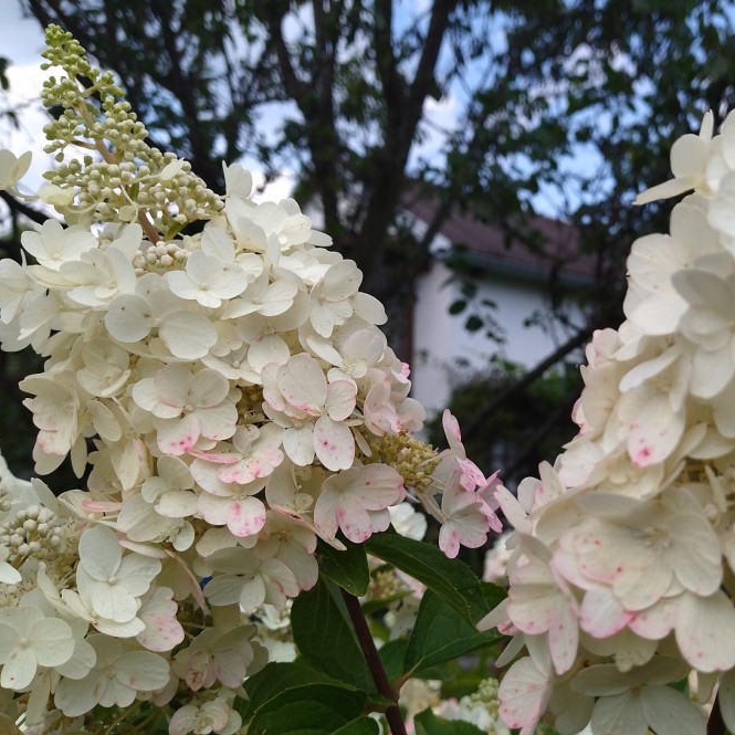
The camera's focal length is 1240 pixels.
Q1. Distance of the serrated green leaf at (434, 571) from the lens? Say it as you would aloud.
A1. thirty-seven centimetres

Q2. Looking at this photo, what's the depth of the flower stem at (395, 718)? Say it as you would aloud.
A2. thirty-eight centimetres

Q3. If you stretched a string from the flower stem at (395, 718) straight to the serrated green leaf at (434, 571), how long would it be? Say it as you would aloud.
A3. five centimetres

